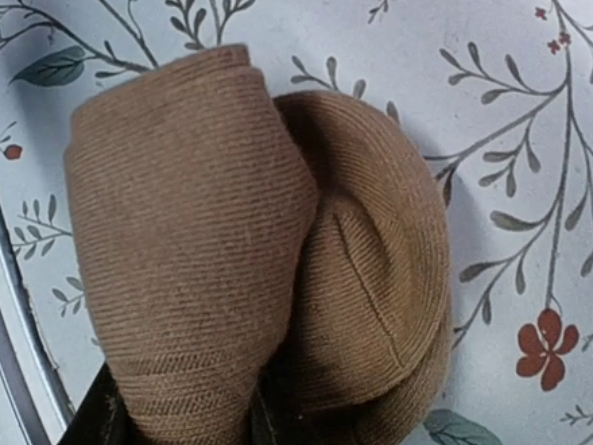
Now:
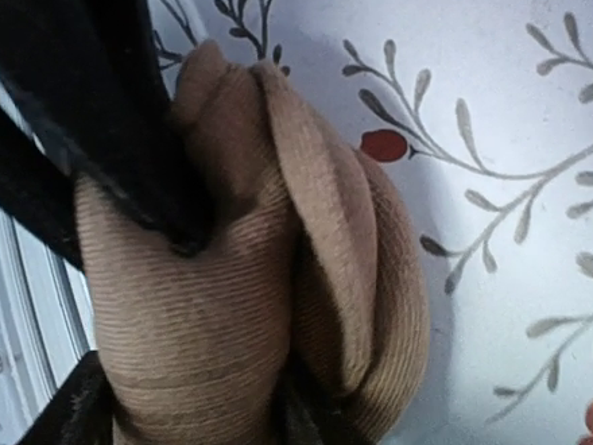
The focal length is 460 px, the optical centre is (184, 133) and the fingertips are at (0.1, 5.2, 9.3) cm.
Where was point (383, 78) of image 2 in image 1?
[326, 86]
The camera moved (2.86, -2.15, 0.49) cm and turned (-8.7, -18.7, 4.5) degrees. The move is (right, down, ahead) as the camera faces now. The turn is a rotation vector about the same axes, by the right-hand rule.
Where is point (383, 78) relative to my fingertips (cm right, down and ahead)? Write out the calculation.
In image 1: (326, 86)
Lens distortion: noticeable, but triangulation still works here
With the camera's turn undone = (326, 86) rotated by (8.7, 18.7, -4.5) degrees = (517, -23)
Disparity in x = 517 - 383 = 134 px
Pixels from centre = 517 - 184 = 333 px
Depth = (focal length · move right - pixels from centre · move ahead) / disparity = (460 · 2.86 - 333 · 0.49) / 134 = (1315.6 - 163.17) / 134 = 1152.43 / 134 = 8.6 cm
Right of the camera ≈ 4.0 cm
Down from the camera ≈ -1.1 cm
From the fingertips = (right, down, depth) - fingertips = (4.0, -1.1, 8.6) - (0.1, 5.2, 9.3) = (3.9, -6.3, -0.7) cm
Would the fingertips close on that exact spot? no
